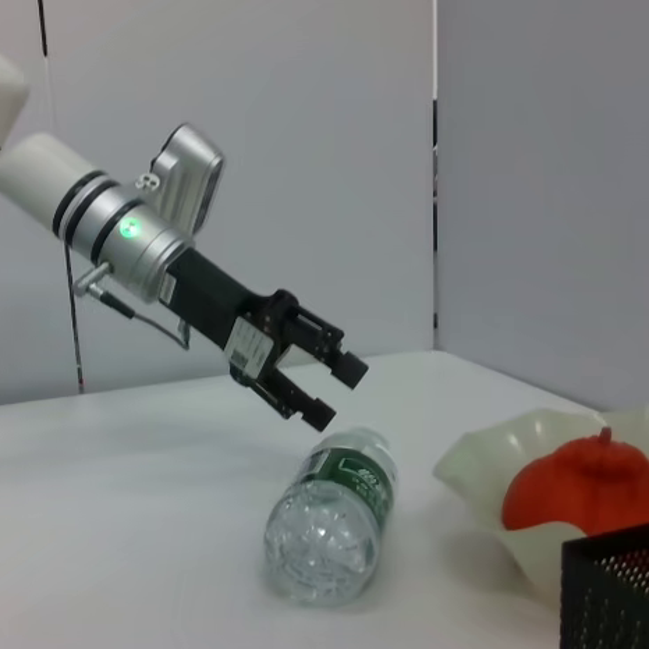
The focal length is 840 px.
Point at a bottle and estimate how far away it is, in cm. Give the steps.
Position in the image: (334, 515)
Opposite edges: (277, 502), (384, 529)
Size in the image = √((384 - 277)² + (529 - 502)²) = 110 px
Actual size ≈ 5.9 cm
Depth = focal length · actual size / size in the image = 840 · 5.9 / 110 = 45.1 cm
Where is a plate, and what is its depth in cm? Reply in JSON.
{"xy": [481, 472], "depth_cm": 48.7}
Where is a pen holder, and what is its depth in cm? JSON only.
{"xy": [627, 599], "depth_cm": 24.0}
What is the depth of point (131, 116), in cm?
84.3
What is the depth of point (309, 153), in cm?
89.8
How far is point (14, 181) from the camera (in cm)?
55.7
